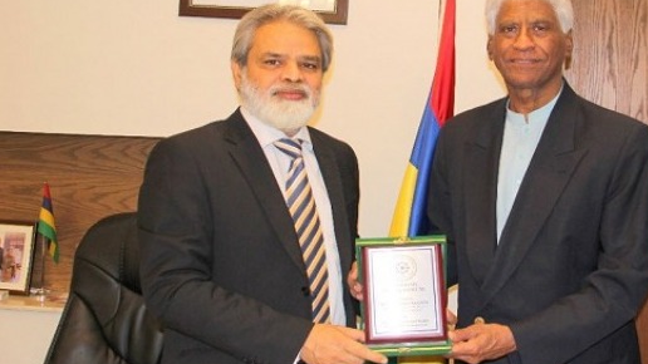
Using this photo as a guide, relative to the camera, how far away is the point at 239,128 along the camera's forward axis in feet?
7.47

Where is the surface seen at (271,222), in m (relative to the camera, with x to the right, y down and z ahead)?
(-0.12, 0.10, 2.12)

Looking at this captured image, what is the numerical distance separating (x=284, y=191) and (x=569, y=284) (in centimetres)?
75

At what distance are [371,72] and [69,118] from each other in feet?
3.75

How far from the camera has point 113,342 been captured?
2.42m

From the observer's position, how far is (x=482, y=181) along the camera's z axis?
2382 mm

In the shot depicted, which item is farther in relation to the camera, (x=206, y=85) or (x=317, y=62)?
(x=206, y=85)

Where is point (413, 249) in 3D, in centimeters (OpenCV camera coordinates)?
(21, 15, 207)

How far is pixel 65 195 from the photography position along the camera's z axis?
3664 mm

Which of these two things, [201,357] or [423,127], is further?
[423,127]

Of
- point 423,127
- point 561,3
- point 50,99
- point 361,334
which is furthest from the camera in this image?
point 50,99

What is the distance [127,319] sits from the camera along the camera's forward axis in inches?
96.3

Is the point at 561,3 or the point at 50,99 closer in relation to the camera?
the point at 561,3

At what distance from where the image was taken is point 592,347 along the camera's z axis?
222 centimetres

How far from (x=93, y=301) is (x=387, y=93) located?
1.37 m

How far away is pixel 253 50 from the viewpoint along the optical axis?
2349 millimetres

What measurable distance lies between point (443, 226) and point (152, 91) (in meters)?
1.33

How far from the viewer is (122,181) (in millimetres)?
3636

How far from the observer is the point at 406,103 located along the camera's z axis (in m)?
3.29

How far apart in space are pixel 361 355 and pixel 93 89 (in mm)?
1858

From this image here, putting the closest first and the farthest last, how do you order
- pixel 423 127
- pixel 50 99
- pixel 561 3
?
1. pixel 561 3
2. pixel 423 127
3. pixel 50 99

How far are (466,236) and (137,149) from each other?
1.71m

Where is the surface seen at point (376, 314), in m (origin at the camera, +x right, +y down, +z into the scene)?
(0.12, 0.30, 2.02)
